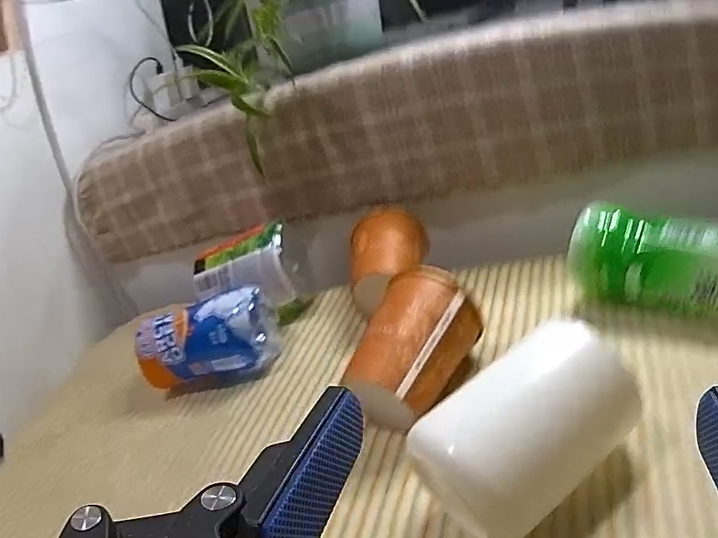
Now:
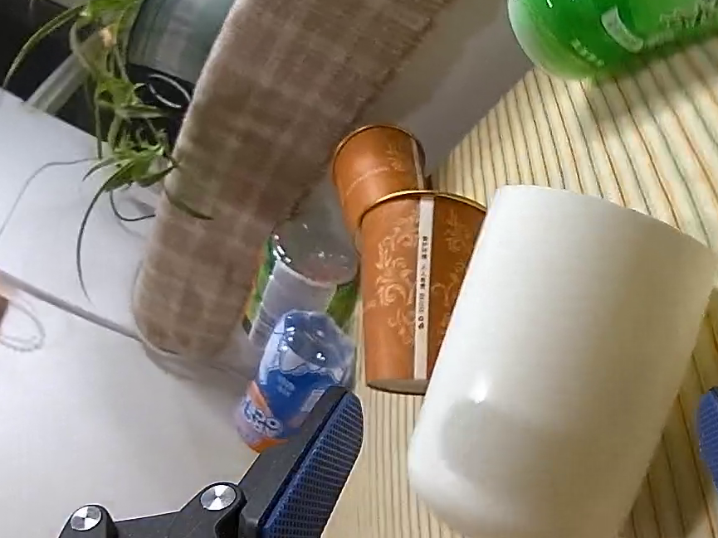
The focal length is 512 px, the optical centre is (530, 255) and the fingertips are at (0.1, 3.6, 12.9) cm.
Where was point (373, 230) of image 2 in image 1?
[412, 288]
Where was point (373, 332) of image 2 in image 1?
[378, 348]
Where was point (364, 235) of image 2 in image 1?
[400, 286]
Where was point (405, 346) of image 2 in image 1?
[400, 370]
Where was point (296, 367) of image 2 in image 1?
[241, 330]
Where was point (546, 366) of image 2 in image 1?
[556, 414]
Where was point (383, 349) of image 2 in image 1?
[381, 362]
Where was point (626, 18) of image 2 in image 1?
[642, 275]
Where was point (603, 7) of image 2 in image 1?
[634, 260]
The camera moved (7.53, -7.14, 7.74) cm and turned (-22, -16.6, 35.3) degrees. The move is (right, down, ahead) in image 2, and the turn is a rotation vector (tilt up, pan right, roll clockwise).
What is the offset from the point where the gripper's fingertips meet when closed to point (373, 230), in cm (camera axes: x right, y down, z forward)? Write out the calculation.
Same point in image 1: (412, 288)
Lens distortion: small
Corrected for the turn = (412, 288) rotated by (22, 16.6, -35.3) degrees = (534, 117)
Shift in x = 534 - 373 = 161 px
Pixels from centre = 534 - 530 = 4 px
Depth = (focal length · move right - pixels from centre · move ahead) / shift = (512 · 7.53 - 4 · 7.74) / 161 = (3855.36 - 30.96) / 161 = 3824.4 / 161 = 23.8 cm
Right of the camera ≈ -7.5 cm
Down from the camera ≈ -1.2 cm
From the fingertips = (right, down, depth) - fingertips = (-7.5, -1.2, 23.8) - (0.1, 3.6, 12.9) = (-7.6, -4.8, 10.9) cm
If I closed now, would that point be between the fingertips? no
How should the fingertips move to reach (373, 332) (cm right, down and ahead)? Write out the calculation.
Same point in image 1: (378, 348)
Lens distortion: small
Corrected for the turn = (378, 348) rotated by (22, 16.6, -35.3) degrees = (544, 184)
Shift in x = 544 - 373 = 171 px
Pixels from centre = 544 - 530 = 14 px
Depth = (focal length · move right - pixels from centre · move ahead) / shift = (512 · 7.53 - 14 · 7.74) / 171 = (3855.36 - 108.36) / 171 = 3747 / 171 = 21.9 cm
Right of the camera ≈ -7.0 cm
Down from the camera ≈ 3.4 cm
From the fingertips = (right, down, depth) - fingertips = (-7.0, 3.4, 21.9) - (0.1, 3.6, 12.9) = (-7.1, -0.2, 9.0) cm
If I closed now, would that point be between the fingertips? no
